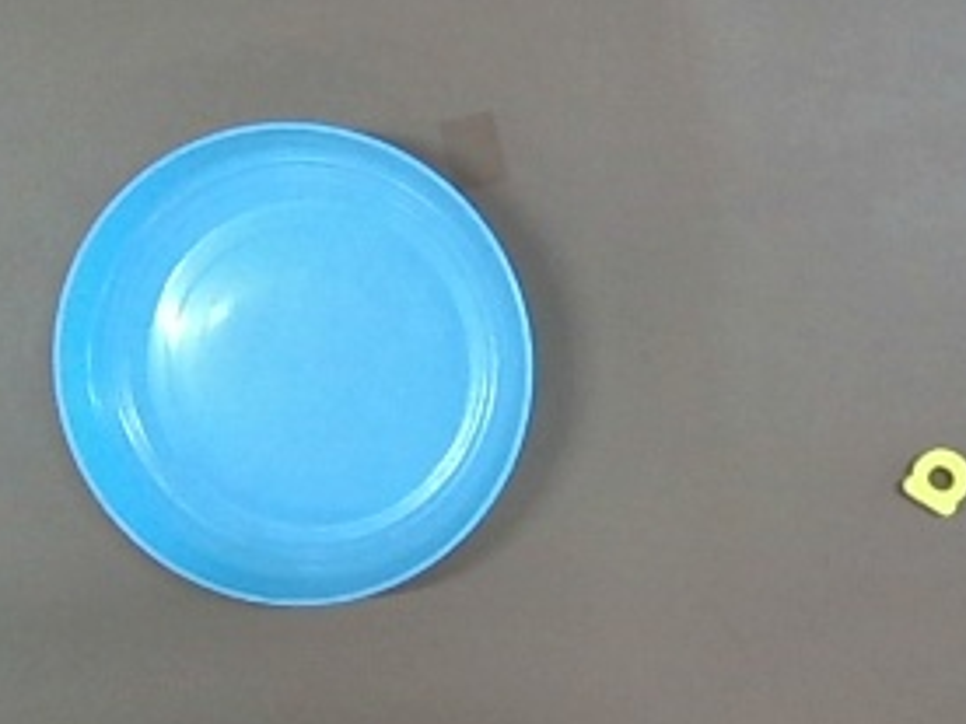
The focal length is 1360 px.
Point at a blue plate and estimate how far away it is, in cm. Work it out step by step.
Location: (292, 334)
Edge pixels: (294, 124), (294, 603)
Span in pixels = 603 - 124 = 479 px
True span ≈ 19.8 cm
Distance = focal length · true span / span in pixels = 1360 · 19.8 / 479 = 56.2 cm
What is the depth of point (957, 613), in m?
0.58
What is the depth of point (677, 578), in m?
0.58
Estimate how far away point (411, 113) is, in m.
0.57
